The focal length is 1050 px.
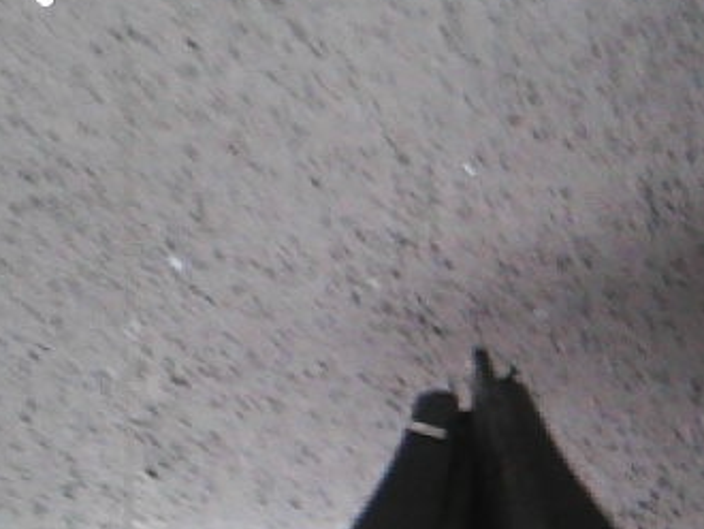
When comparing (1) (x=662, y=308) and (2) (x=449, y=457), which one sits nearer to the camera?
(2) (x=449, y=457)

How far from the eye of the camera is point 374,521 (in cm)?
8.8

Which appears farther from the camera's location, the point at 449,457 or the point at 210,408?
the point at 210,408

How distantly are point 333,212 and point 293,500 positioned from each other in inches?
2.98

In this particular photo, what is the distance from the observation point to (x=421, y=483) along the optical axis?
9.2cm

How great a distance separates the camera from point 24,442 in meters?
0.30

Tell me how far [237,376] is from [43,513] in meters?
0.06

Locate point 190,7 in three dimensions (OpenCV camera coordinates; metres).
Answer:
(-0.045, -0.073, 0.299)

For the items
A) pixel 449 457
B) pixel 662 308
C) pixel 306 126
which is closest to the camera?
pixel 449 457

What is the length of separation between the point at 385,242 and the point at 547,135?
0.172ft

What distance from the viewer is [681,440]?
0.27 meters

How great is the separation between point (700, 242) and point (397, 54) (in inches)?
3.80

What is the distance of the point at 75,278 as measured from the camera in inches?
11.72

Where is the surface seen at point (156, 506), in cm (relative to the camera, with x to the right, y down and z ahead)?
(-5.0, 6.2, 28.8)

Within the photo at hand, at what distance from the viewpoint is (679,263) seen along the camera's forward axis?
0.27 m

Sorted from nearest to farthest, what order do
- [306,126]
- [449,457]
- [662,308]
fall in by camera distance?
[449,457], [662,308], [306,126]

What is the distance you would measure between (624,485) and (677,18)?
0.12 metres

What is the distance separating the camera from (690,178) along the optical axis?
27.0 cm

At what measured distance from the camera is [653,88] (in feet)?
0.90

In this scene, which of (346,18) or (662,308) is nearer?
(662,308)

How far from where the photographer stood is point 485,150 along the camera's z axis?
28.1 cm

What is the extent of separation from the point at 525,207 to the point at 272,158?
0.07 meters

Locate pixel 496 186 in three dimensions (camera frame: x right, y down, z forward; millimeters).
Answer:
(39, -21, 279)
